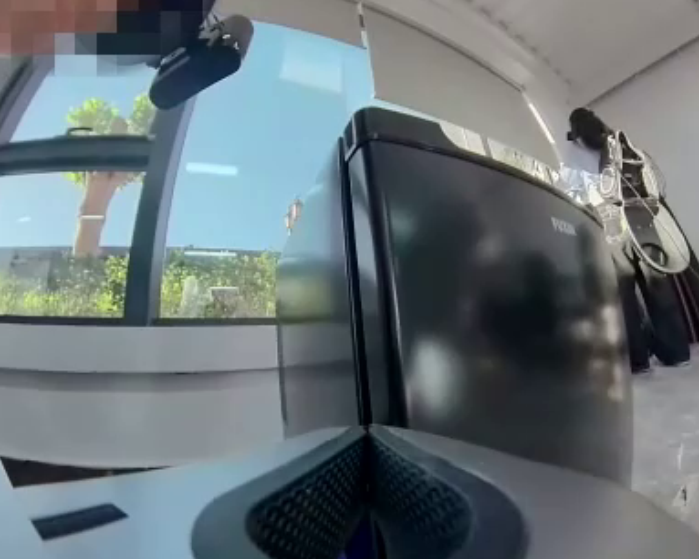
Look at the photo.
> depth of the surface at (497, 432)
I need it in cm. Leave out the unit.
14.0
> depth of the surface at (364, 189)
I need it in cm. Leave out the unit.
16.8
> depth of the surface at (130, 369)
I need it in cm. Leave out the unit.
46.0
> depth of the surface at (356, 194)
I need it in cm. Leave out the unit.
17.6
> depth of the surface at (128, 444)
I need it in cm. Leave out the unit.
43.9
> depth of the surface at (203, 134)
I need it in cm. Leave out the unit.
99.7
